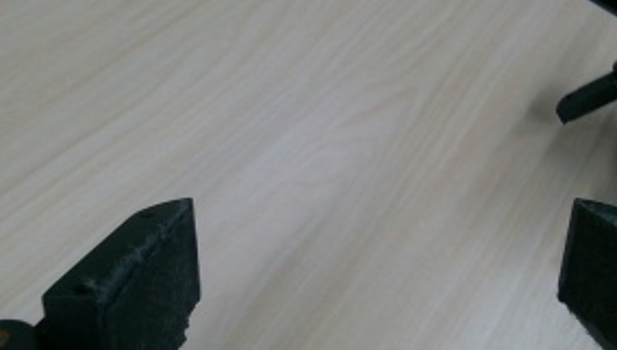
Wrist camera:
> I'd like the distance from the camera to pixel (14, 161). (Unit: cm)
about 28.2 cm
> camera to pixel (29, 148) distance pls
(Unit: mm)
about 288 mm
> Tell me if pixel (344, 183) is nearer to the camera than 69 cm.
yes
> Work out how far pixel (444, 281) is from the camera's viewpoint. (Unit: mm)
about 274 mm
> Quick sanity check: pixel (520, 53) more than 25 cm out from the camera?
yes
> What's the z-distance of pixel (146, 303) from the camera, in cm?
about 7.4 cm
